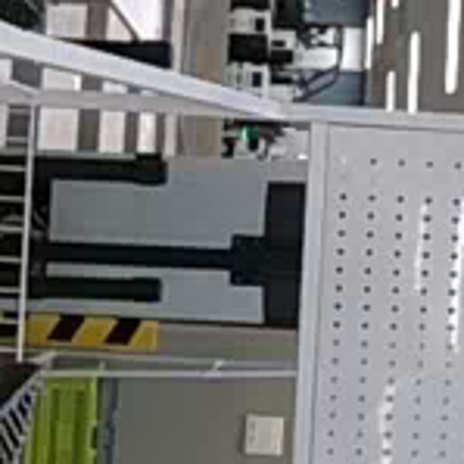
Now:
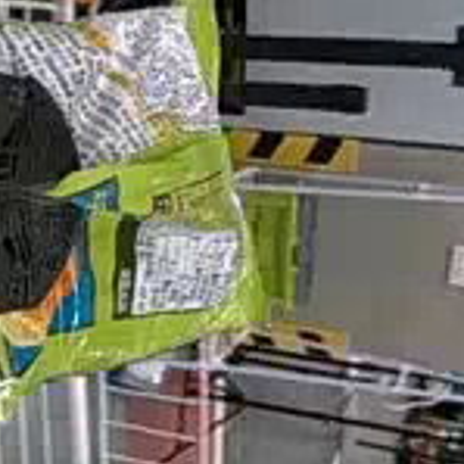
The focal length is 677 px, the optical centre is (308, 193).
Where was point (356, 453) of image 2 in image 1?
out of view
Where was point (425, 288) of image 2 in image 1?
[224, 458]
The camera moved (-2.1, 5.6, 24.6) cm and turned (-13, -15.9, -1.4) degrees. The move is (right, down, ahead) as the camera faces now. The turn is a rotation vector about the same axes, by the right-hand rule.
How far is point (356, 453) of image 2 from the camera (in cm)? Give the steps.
In image 1: out of view, so can't triangulate
Depth by eye ≈ 567.6 cm
